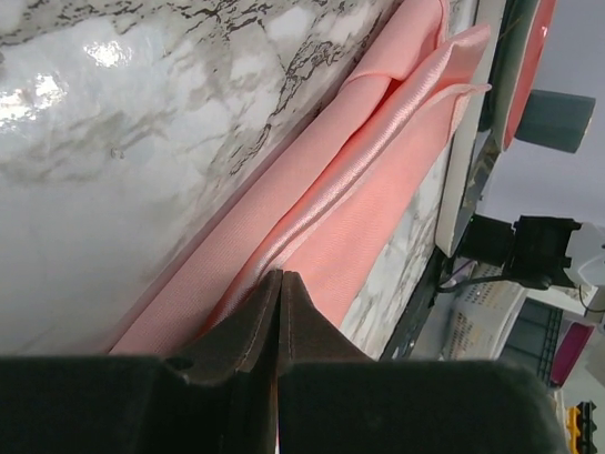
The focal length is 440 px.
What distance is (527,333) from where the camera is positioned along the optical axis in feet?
8.725

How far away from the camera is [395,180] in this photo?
20.6 cm

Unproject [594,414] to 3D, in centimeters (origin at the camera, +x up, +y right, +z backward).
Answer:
(-106.7, 166.2, -246.8)

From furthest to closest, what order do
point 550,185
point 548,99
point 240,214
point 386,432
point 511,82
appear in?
point 550,185 → point 548,99 → point 511,82 → point 240,214 → point 386,432

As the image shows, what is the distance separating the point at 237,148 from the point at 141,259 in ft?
0.129

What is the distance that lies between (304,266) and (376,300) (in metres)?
0.170

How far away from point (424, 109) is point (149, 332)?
0.147m

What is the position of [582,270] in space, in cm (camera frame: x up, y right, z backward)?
(-4.9, 31.5, -48.8)

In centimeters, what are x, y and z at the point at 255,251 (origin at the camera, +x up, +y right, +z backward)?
(-0.7, -1.4, -12.9)

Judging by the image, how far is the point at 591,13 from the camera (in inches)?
24.93

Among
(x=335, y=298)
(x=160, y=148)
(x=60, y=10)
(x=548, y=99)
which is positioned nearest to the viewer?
(x=60, y=10)

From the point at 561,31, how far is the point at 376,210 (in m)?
0.662

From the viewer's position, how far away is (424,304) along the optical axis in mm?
546

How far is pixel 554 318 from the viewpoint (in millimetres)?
2649

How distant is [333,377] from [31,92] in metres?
0.066

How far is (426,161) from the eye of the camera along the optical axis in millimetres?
231

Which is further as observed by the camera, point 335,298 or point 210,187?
point 335,298

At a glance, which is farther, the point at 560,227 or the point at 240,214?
the point at 560,227

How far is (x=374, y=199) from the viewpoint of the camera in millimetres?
194

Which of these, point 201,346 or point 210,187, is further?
point 210,187

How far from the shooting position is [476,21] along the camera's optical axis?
1.069ft

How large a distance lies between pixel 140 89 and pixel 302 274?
0.306ft

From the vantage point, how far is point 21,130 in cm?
6.8
